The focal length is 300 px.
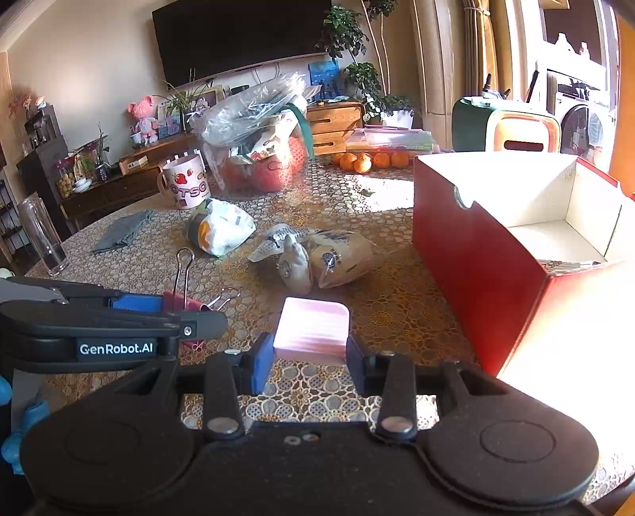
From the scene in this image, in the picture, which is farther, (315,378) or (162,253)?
(162,253)

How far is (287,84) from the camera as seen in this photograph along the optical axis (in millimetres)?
466

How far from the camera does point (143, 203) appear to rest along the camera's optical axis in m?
0.65

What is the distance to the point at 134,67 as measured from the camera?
151.0 cm

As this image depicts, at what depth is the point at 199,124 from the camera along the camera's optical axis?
1.542ft

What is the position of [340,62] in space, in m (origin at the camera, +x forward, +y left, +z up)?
(1.561, -0.187, 1.343)

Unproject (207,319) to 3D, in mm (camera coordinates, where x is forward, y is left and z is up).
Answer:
(152, 56, -26)

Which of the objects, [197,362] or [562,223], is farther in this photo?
[562,223]

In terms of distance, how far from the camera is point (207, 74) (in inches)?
61.87

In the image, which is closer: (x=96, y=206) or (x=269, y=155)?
(x=269, y=155)

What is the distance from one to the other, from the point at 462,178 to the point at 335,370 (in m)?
0.25

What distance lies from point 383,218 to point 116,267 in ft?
1.42

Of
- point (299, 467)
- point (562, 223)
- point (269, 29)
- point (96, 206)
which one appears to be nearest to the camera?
point (299, 467)

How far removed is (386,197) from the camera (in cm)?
45.1

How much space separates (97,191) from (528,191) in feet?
8.16

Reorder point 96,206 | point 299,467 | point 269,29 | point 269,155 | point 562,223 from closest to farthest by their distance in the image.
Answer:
point 299,467 < point 562,223 < point 269,155 < point 269,29 < point 96,206

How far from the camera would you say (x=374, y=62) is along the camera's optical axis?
1.47 meters

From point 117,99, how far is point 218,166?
210.1 cm

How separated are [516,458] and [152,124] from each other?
2.42m

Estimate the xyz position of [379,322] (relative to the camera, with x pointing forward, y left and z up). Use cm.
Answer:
(25.8, -6.1, -4.6)

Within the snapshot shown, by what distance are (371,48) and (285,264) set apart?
5.870 ft

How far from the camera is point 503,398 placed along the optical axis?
0.190 ft

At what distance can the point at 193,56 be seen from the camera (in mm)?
1470
